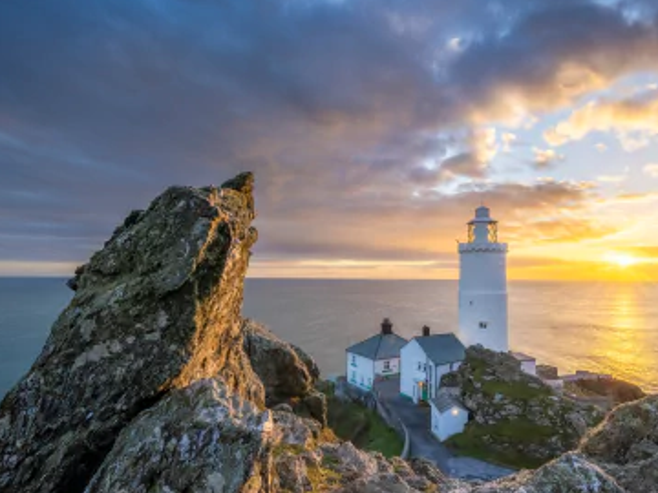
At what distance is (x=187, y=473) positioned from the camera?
301 inches

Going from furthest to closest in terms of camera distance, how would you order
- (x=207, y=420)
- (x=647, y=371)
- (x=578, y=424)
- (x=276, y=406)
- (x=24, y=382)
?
(x=647, y=371) > (x=578, y=424) > (x=276, y=406) > (x=24, y=382) > (x=207, y=420)

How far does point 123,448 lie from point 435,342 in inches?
1640

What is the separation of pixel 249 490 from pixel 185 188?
7.81 metres

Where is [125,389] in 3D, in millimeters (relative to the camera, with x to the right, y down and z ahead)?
(-4226, 3127, 9172)

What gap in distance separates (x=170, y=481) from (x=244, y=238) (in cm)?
711

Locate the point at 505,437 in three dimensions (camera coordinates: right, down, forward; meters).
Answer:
(14.78, 16.09, 31.51)

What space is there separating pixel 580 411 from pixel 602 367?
49.0m

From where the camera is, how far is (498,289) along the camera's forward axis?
47.9m

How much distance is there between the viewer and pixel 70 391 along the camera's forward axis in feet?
30.2

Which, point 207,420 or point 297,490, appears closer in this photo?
point 207,420

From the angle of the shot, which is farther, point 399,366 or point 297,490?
point 399,366

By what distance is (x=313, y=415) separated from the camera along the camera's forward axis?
2388 cm

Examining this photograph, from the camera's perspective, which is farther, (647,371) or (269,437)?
(647,371)

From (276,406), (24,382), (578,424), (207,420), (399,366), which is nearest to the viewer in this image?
(207,420)

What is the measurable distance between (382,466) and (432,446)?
73.6 ft

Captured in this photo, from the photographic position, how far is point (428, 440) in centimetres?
3476

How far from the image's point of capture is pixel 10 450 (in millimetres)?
8974

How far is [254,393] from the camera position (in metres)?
14.6

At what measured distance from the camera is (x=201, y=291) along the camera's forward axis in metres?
10.5

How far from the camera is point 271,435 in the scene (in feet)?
28.1

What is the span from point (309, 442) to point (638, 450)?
10.2m

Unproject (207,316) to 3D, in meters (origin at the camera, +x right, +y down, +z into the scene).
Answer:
(-2.91, 1.84, 10.61)
